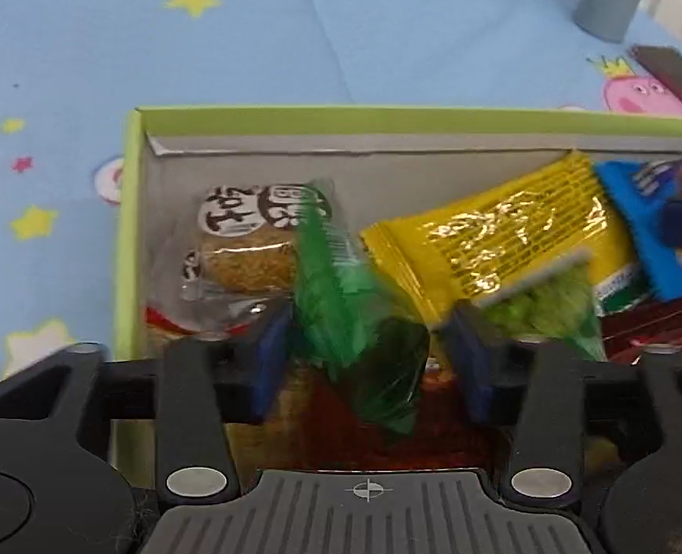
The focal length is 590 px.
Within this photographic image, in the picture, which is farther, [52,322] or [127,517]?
[52,322]

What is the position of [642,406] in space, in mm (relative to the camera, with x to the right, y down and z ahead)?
(45, 21, 80)

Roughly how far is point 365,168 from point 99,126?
174 millimetres

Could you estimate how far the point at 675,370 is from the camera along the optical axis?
0.083m

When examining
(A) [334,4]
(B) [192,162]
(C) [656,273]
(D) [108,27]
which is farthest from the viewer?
(A) [334,4]

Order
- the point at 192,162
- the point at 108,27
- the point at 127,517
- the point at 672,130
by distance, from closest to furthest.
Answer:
the point at 127,517
the point at 192,162
the point at 672,130
the point at 108,27

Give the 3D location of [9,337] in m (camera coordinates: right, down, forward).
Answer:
(-0.140, 0.031, 0.220)

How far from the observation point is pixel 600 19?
0.501m

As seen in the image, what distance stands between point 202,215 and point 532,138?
14.0cm

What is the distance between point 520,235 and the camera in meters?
0.204

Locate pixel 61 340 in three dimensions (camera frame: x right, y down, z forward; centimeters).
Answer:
(-11.6, 3.0, 22.5)

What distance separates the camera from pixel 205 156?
0.205 m

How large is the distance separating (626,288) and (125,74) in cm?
31.4

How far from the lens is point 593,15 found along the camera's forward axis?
0.504 metres

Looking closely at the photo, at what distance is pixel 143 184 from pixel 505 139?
145 mm

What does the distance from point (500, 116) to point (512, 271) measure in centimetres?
6.6

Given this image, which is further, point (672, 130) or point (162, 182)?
point (672, 130)

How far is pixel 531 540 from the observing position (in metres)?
0.057

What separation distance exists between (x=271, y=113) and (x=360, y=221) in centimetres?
6.4

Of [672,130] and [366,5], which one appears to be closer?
[672,130]

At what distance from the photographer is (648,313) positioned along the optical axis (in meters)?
0.164

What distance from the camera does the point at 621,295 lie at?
0.192 m

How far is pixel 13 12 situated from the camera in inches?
14.57
